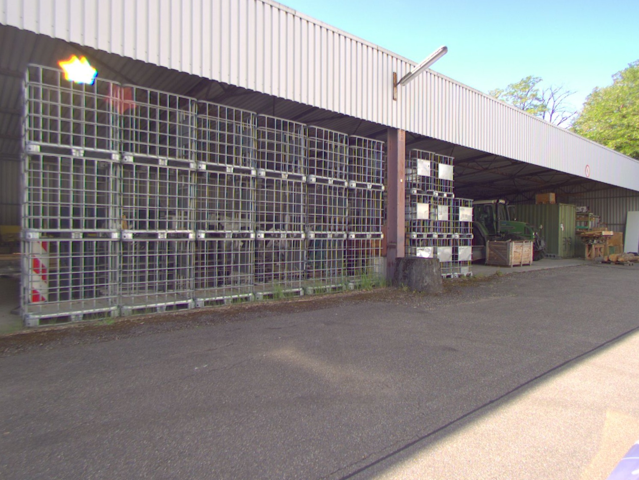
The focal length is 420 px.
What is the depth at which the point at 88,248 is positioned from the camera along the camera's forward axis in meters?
7.02

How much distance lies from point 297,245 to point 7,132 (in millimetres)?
11660

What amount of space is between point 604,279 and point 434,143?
8974 millimetres

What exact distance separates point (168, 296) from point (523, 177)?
28.2 metres

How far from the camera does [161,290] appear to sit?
26.6ft

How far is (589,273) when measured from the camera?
48.1 feet

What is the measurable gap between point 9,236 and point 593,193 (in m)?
34.9

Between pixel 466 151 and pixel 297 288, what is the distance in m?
15.6

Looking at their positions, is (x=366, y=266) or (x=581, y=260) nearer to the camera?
(x=366, y=266)

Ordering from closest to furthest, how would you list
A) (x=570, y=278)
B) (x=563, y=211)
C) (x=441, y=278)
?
(x=441, y=278) < (x=570, y=278) < (x=563, y=211)

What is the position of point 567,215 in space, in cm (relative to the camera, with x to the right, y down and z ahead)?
(1334, -125, 2314)

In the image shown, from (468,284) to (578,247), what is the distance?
55.5ft

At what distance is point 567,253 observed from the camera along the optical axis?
912 inches

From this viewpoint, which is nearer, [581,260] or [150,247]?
[150,247]

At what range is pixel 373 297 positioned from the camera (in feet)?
28.8

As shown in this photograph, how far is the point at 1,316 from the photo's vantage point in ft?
20.4

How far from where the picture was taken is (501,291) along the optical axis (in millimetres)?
10280

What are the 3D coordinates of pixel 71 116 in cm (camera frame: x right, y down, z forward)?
(-350, -168, 589)

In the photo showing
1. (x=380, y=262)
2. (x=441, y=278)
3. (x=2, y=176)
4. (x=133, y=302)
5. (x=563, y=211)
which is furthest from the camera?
(x=563, y=211)

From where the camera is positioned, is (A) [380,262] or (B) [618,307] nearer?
(B) [618,307]

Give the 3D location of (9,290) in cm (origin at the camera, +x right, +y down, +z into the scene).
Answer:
(-653, 103, 880)

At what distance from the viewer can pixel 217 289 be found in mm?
8322

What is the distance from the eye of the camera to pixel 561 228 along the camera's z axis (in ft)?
74.4
